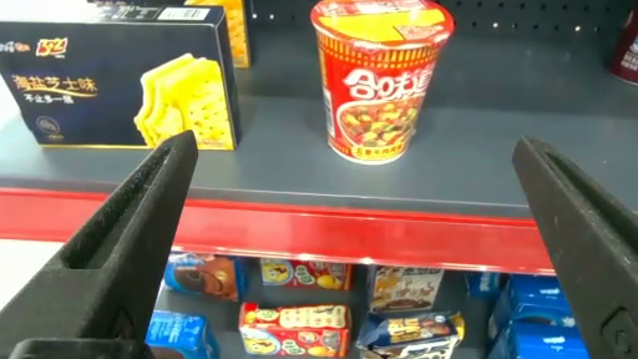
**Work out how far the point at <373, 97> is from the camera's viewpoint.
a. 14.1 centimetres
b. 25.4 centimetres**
b

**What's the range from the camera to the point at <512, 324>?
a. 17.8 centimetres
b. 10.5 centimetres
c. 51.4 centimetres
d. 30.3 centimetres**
c

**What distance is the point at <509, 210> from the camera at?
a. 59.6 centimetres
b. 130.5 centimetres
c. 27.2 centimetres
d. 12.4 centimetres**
c

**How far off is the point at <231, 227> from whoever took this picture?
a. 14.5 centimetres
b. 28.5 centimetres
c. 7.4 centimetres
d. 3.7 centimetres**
b

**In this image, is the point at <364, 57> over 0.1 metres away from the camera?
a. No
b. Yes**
b

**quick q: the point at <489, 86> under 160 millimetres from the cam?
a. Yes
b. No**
b

